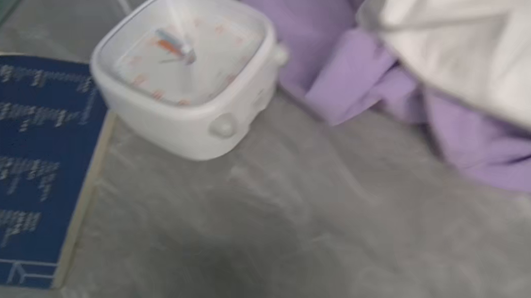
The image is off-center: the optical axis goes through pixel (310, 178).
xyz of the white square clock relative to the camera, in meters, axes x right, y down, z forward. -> (-0.062, -0.062, 0.202)
